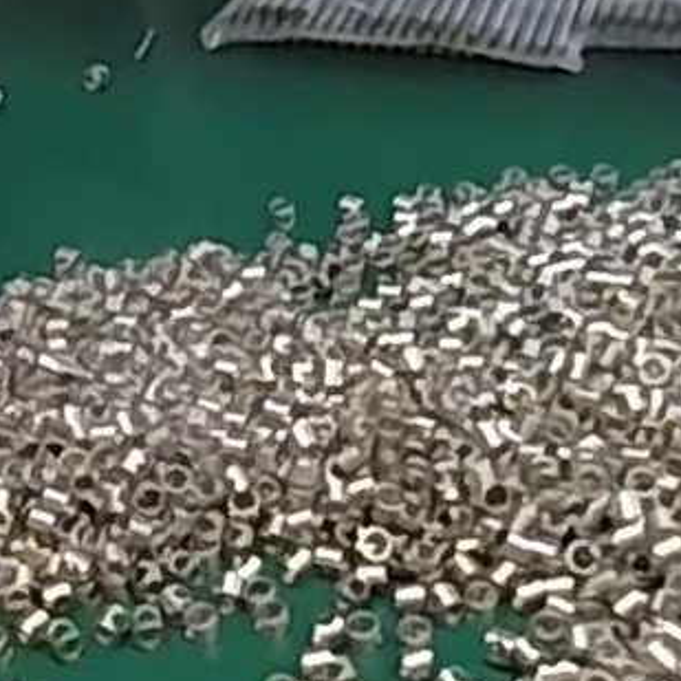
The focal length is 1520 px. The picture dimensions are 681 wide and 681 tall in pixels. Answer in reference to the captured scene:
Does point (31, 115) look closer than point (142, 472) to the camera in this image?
No

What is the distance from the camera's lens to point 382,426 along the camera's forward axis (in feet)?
1.62

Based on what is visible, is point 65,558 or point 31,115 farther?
point 31,115

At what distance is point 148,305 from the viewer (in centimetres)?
57.5

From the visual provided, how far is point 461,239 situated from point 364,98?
0.15 metres

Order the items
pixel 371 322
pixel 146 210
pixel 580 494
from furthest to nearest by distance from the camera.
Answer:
pixel 146 210, pixel 371 322, pixel 580 494

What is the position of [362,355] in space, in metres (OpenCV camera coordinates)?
(0.008, 0.006, 0.542)

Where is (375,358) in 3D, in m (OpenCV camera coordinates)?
(0.013, 0.006, 0.540)

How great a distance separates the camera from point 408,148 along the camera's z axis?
2.292 ft

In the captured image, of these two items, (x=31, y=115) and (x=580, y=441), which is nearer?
(x=580, y=441)

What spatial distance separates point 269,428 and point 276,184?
0.22 metres

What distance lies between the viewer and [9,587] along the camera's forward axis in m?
0.47

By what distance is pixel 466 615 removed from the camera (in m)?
0.45

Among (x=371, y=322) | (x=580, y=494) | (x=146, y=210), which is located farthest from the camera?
(x=146, y=210)

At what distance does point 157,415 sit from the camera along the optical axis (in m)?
0.51

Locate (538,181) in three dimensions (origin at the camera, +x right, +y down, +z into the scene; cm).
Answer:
(8.2, -6.6, 63.1)

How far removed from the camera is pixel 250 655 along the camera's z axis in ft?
1.49

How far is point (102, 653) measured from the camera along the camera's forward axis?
458 millimetres

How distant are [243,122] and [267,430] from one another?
0.898 feet

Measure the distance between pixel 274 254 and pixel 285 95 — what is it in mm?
160

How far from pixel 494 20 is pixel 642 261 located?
0.671 ft

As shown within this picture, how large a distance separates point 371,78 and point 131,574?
1.124 ft

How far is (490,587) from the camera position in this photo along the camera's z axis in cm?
45.9
